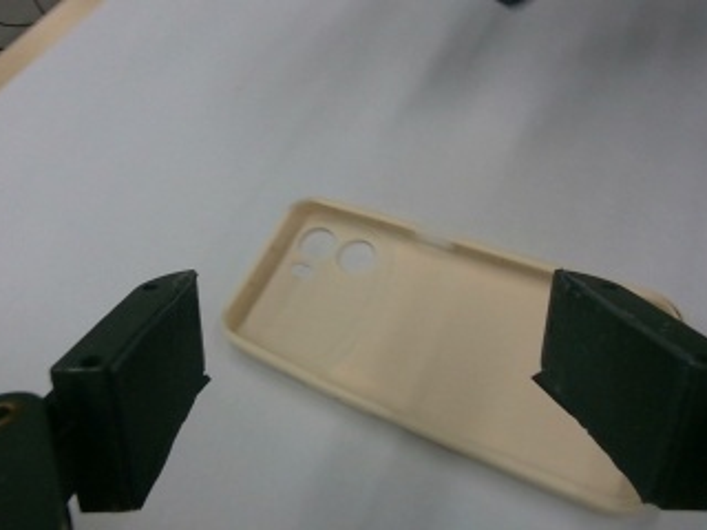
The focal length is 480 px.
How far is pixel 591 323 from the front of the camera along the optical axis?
0.291 ft

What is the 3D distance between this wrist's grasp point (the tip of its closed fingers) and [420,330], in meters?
0.090

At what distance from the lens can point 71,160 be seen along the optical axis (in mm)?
298

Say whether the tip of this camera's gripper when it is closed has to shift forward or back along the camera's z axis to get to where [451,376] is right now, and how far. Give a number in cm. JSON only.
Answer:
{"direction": "forward", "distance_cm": 7.3}

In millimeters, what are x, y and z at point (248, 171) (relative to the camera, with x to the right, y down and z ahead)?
(-59, -53, 267)

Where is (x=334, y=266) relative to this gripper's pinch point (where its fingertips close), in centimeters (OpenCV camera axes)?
(-1.4, -0.7, 10.8)

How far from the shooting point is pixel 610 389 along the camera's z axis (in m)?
0.083

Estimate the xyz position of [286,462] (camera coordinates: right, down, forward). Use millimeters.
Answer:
(-25, 74, 179)

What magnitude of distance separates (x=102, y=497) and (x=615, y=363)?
0.084 m

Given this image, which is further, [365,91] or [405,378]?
[365,91]

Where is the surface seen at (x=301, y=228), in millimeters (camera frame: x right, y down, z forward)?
(-26, -18, 237)

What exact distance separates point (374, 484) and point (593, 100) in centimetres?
22.0

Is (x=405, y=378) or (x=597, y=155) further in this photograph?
(x=597, y=155)

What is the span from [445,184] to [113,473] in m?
0.202

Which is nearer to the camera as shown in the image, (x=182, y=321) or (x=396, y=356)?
(x=182, y=321)

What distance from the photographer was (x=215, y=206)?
25.6 centimetres

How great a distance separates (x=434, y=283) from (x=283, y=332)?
0.068 meters

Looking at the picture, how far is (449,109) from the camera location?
0.881 ft

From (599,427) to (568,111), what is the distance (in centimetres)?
21.1

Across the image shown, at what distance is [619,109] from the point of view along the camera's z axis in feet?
0.814

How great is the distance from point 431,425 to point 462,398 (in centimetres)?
1.6

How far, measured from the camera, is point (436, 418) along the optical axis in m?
0.179

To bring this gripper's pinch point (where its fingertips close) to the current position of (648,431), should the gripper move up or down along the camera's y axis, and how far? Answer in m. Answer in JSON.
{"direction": "down", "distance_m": 0.018}

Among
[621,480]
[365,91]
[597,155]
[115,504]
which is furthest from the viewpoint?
[365,91]

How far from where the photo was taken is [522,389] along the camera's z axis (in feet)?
0.590

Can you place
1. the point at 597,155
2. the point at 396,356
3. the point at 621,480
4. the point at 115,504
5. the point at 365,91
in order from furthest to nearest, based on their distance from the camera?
the point at 365,91 > the point at 597,155 > the point at 396,356 > the point at 621,480 > the point at 115,504

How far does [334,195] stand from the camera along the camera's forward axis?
0.247m
